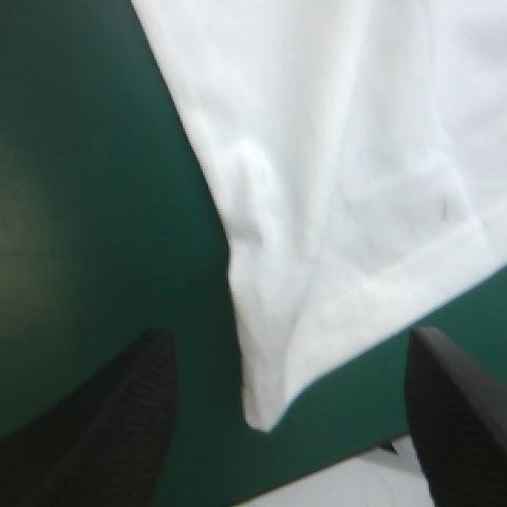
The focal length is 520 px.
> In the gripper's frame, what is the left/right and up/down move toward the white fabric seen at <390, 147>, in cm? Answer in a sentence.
To aim the arm at the white fabric seen at <390, 147>, jog it 3.6 cm to the right and 3.2 cm up.
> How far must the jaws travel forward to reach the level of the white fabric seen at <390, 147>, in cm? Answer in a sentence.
The gripper's remaining advance to be level with the white fabric seen at <390, 147> is 8.8 cm.
